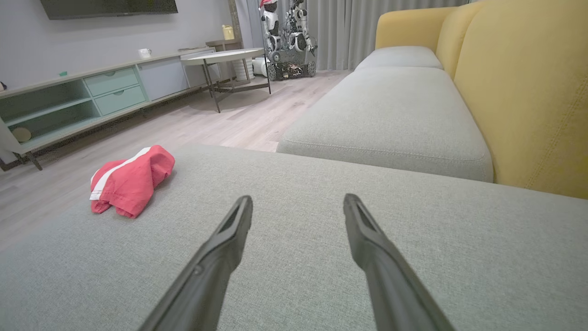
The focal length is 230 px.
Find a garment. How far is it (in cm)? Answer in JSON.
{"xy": [125, 180], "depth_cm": 38.0}
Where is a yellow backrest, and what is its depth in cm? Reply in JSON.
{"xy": [521, 71], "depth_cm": 48.1}
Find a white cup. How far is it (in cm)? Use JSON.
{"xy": [144, 52], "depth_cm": 206.0}
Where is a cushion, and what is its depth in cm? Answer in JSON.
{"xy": [391, 121], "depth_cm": 62.9}
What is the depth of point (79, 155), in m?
1.640
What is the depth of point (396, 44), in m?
2.395
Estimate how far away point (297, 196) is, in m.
0.354
